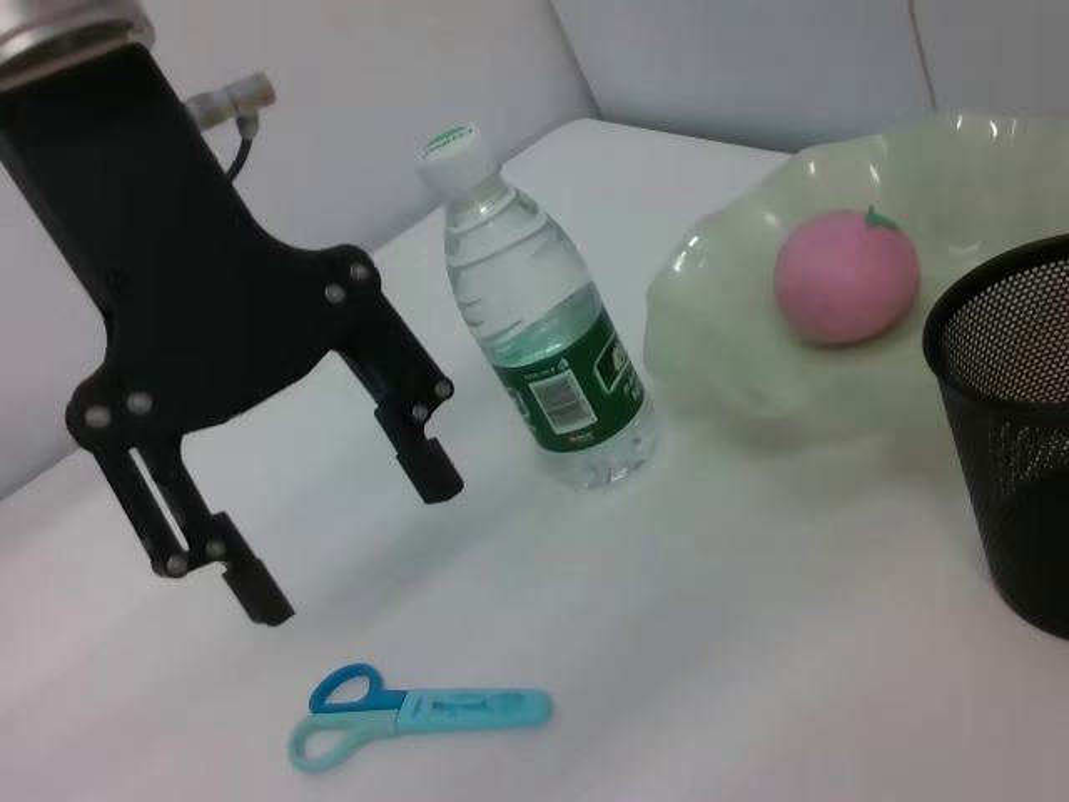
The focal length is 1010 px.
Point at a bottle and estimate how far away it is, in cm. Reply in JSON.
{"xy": [525, 293], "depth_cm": 43.0}
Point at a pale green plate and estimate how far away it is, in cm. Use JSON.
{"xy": [974, 184], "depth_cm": 49.4}
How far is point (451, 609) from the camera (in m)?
0.47
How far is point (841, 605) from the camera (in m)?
0.38
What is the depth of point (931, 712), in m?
0.33
